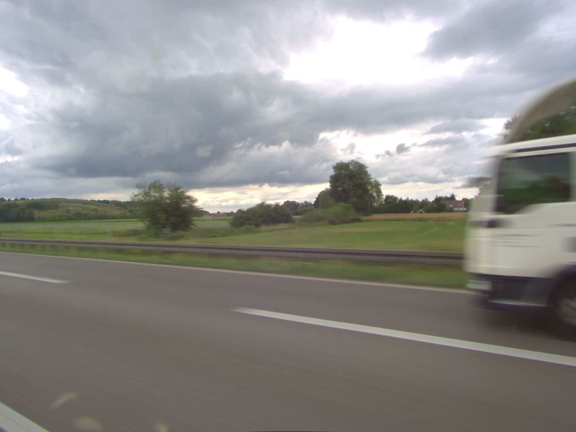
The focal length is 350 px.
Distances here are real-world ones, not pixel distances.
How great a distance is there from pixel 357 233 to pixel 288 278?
31705mm

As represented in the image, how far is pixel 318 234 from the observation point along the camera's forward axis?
3904cm

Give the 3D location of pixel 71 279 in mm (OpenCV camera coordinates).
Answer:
(-6067, 1703, 9916)

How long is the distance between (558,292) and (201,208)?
1968 inches

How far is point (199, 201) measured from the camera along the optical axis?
5306 centimetres

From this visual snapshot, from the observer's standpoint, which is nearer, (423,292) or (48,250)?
(423,292)

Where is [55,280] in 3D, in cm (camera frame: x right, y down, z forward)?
(-634, 169, 964)

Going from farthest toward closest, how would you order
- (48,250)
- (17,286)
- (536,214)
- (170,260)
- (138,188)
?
(138,188)
(48,250)
(170,260)
(17,286)
(536,214)

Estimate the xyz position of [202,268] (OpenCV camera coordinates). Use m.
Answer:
(-2.86, 1.69, 11.76)

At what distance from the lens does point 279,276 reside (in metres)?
10.00

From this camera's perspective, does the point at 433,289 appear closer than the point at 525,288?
No

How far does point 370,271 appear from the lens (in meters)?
9.97

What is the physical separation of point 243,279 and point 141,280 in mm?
2755

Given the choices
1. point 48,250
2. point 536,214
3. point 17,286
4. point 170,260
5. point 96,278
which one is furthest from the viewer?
point 48,250

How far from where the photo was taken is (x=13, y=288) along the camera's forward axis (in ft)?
27.9

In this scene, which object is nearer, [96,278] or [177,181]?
[96,278]

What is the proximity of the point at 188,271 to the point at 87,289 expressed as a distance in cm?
330

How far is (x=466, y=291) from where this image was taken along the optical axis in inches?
301

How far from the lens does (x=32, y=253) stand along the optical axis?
1878cm

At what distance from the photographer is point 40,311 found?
245 inches

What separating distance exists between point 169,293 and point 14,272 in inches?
283

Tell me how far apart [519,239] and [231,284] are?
6.19m

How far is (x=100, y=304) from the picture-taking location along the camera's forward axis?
6815 millimetres
